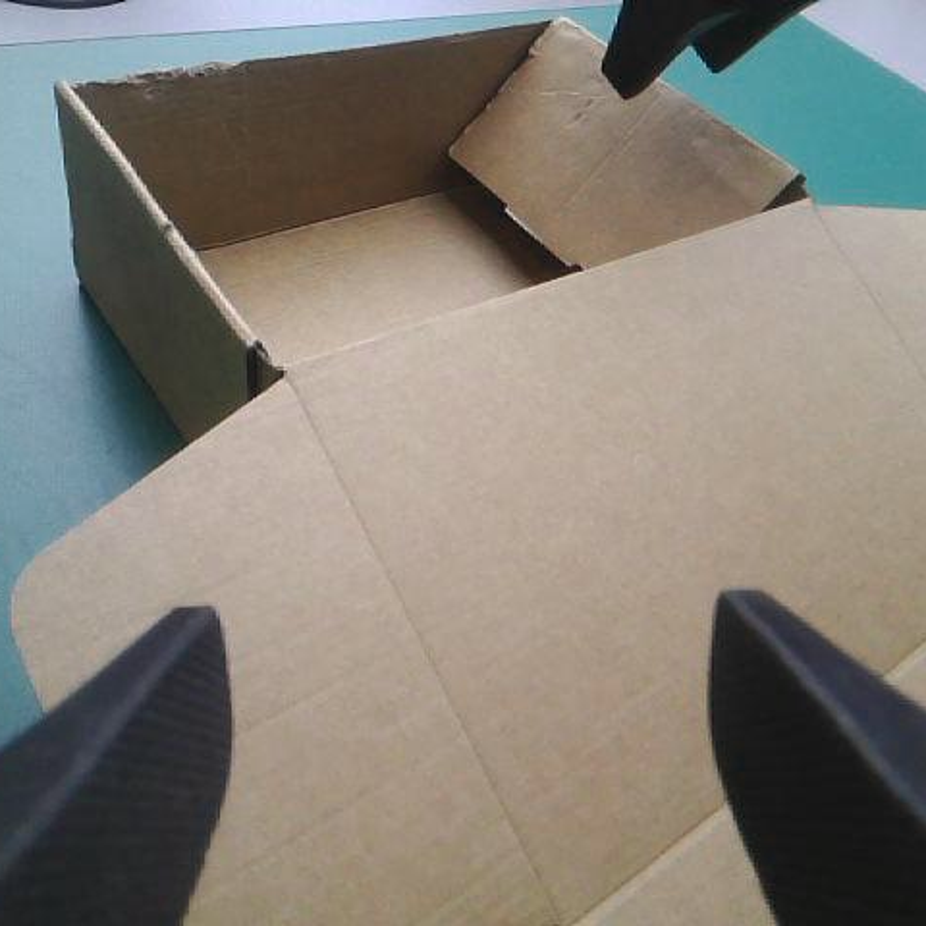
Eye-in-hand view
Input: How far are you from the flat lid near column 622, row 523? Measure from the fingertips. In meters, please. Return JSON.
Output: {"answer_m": 0.206}
